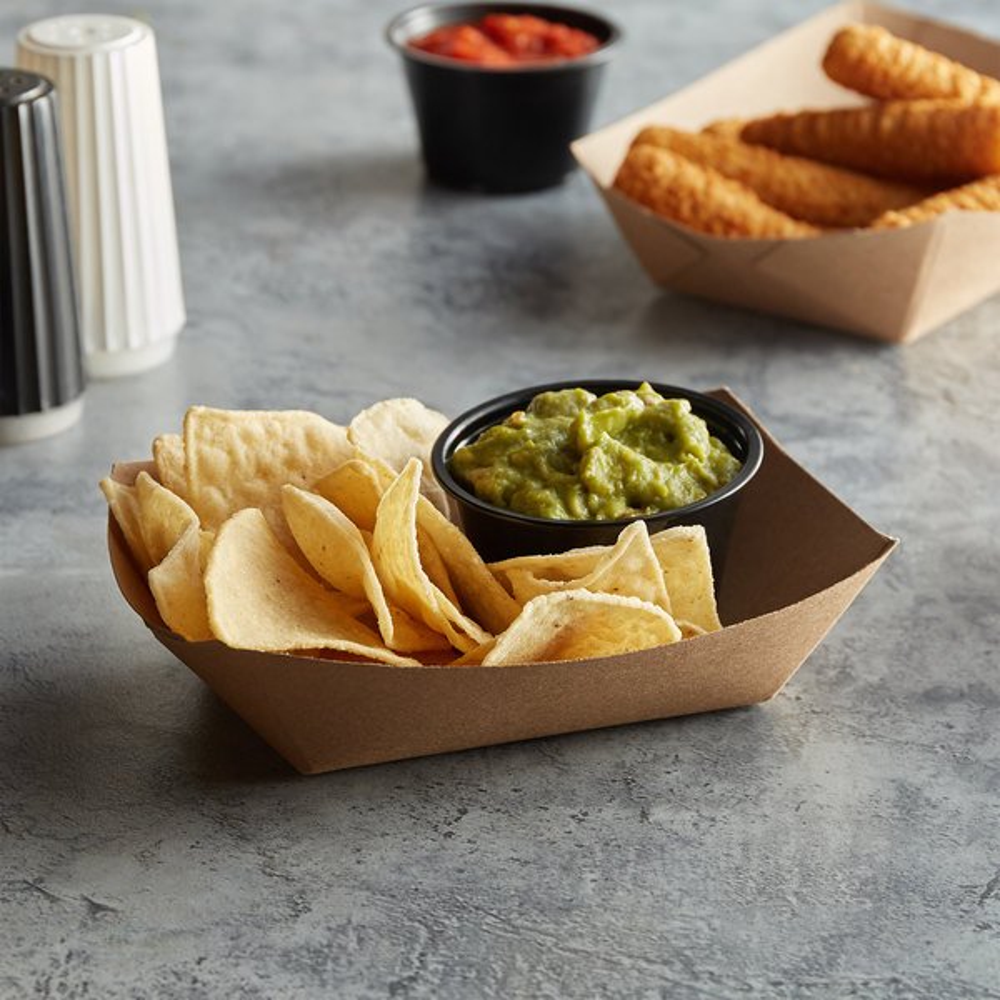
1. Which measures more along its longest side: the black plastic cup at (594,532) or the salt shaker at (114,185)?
the salt shaker
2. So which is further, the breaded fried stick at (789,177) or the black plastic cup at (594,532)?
the breaded fried stick
